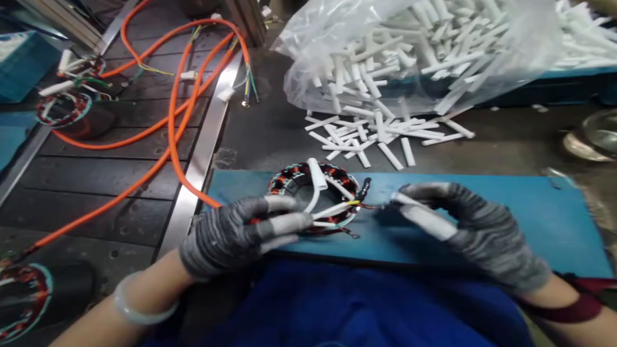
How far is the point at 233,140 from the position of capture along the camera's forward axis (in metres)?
0.445

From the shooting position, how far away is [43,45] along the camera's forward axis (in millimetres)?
565

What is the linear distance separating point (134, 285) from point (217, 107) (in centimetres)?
41.6

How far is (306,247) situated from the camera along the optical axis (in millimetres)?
373

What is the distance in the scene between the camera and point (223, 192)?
40.5cm

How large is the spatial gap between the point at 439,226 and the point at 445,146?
245 millimetres

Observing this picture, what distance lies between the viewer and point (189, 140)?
1.508 ft

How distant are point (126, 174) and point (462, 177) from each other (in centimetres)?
59.2

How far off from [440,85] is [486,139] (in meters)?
0.143

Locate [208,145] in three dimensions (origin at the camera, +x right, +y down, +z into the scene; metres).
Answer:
(-0.197, -0.071, 0.448)

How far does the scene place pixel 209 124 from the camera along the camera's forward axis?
18.38 inches

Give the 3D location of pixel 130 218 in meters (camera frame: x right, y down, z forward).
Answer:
(-0.325, 0.110, 0.411)

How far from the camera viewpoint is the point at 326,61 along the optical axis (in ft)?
0.996

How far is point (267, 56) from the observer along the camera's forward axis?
519 millimetres

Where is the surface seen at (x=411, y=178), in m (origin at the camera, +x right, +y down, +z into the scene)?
(0.151, 0.007, 0.398)

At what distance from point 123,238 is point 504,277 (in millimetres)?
505

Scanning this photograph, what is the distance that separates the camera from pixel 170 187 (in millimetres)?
424
